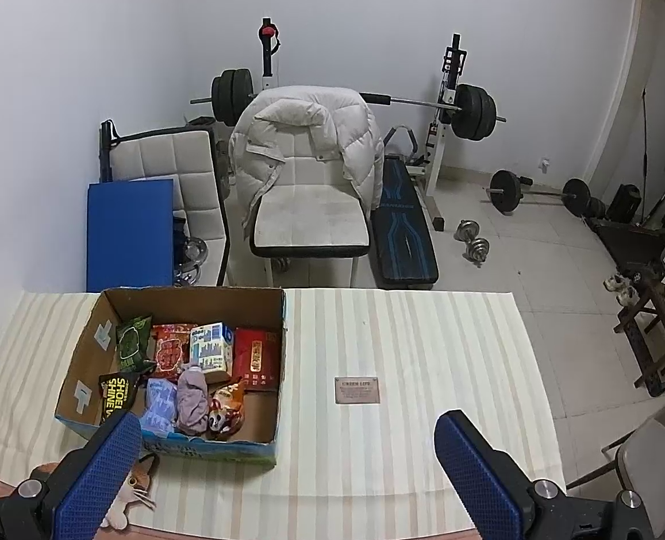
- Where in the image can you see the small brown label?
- (357, 389)
